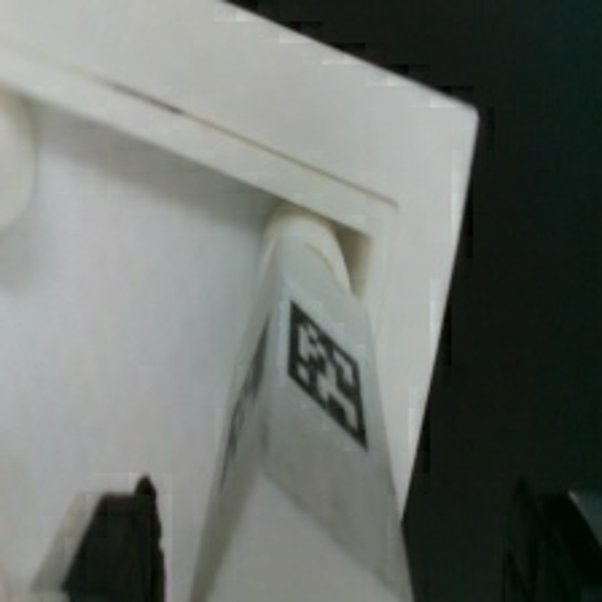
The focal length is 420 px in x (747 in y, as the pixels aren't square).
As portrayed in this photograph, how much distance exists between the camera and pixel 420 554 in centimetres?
17.5

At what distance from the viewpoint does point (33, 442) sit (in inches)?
5.23

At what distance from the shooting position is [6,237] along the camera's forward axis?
121mm

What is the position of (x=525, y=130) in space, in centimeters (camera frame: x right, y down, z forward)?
(7.7, -3.3, 15.0)

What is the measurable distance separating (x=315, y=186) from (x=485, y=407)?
0.318ft

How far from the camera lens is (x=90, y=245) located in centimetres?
12.3

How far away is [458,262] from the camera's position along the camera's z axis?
155mm

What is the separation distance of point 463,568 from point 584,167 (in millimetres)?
101

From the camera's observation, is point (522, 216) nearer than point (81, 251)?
No

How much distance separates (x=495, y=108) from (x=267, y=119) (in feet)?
0.279

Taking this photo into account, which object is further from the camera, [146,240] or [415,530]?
[415,530]

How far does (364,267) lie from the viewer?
118 millimetres

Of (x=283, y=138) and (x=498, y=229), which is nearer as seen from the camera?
(x=283, y=138)

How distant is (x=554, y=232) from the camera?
158 millimetres

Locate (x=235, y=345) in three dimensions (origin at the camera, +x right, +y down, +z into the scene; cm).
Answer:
(-2.2, 0.9, 13.2)

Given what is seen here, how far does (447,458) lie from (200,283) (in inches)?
4.12

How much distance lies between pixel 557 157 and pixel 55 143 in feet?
0.536

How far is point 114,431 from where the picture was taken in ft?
0.439

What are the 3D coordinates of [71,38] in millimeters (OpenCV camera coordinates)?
(-56, -35, 103)

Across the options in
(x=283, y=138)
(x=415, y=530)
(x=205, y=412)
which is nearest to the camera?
(x=283, y=138)

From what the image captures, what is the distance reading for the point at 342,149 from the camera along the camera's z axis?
11.1cm

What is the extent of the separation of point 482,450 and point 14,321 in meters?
0.166

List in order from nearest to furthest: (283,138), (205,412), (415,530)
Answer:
1. (283,138)
2. (205,412)
3. (415,530)
